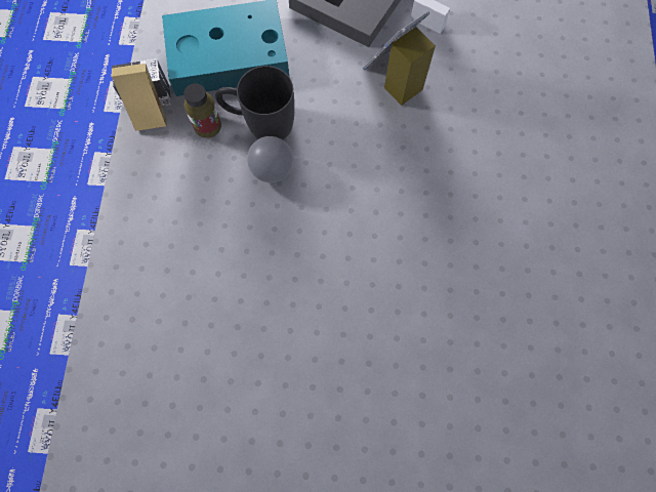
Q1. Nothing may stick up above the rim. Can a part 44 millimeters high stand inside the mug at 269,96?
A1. Yep.

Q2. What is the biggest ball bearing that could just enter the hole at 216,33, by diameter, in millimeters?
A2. Roughly 23 millimeters.

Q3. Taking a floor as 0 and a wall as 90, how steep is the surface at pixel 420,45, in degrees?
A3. Roughly 0°.

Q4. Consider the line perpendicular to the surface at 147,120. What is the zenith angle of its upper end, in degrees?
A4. Roughly 71°.

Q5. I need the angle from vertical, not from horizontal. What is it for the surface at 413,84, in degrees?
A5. Roughly 0°.

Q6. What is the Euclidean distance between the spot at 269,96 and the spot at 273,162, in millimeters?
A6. Roughly 138 millimeters.

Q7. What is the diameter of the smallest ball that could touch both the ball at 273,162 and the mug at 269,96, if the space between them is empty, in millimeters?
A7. Roughly 7 millimeters.

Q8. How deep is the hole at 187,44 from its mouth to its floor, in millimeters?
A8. Roughly 4 millimeters.

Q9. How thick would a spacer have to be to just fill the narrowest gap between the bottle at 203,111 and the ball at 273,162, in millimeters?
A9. Roughly 73 millimeters.

